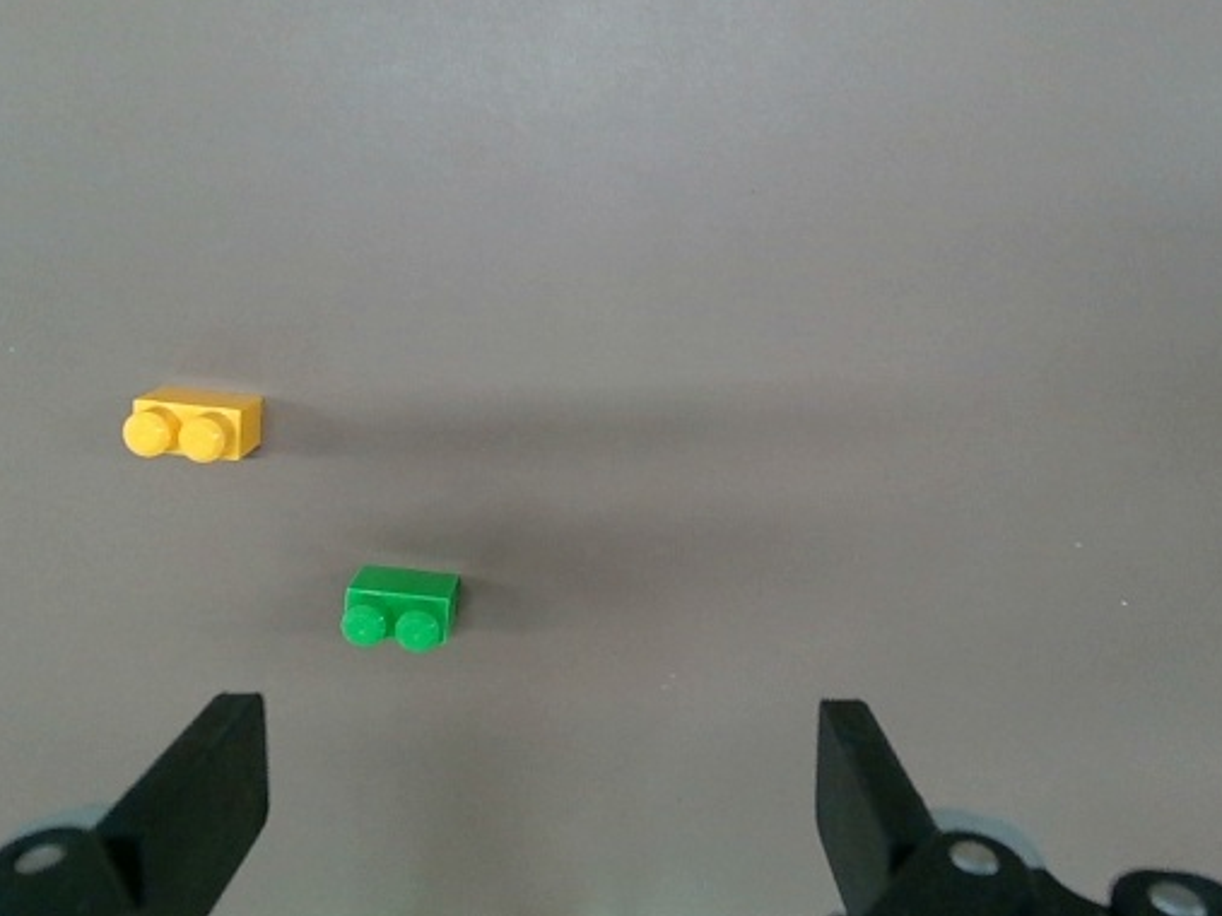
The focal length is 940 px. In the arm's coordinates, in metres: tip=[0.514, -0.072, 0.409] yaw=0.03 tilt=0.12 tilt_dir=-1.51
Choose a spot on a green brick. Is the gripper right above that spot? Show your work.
Green brick: pixel (408, 606)
Going straight down, the gripper lands at: (585, 326)
Gap right in the picture ≈ -0.111 m
Gap up in the picture ≈ -0.161 m
Picture right, in the arm's axes = (cos(yaw), sin(yaw)) = (cos(0.03), sin(0.03)) = (1.000, 0.030)
Picture up, in the arm's axes = (-sin(yaw), cos(yaw)) = (-0.030, 1.000)
Move = gap right · picture right + gap up · picture up = -0.111 · (1.000, 0.030) + (-0.161) · (-0.030, 1.000) = (-0.106, -0.164) m
Goal = tip + move = (0.514, -0.072) + (-0.106, -0.164) = (0.408, -0.236) m
Distance to move = √((-0.106)² + (-0.164)²) = 0.195 m
Lined up (within 0.02 m)? 0.195 ≥ 0.02, so no
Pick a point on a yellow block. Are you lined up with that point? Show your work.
Yellow block: pixel (177, 420)
Going straight down, the gripper lands at: (585, 326)
Gap right in the picture ≈ -0.235 m
Gap up in the picture ≈ -0.041 m
Picture right, in the arm's axes = (cos(yaw), sin(yaw)) = (cos(0.03), sin(0.03)) = (1.000, 0.030)
Picture up, in the arm's axes = (-sin(yaw), cos(yaw)) = (-0.030, 1.000)
Move = gap right · picture right + gap up · picture up = -0.235 · (1.000, 0.030) + (-0.041) · (-0.030, 1.000) = (-0.234, -0.048) m
Goal = tip + move = (0.514, -0.072) + (-0.234, -0.048) = (0.280, -0.120) m
Distance to move = √((-0.234)² + (-0.048)²) = 0.239 m
Lined up (within 0.02 m)? 0.239 ≥ 0.02, so no
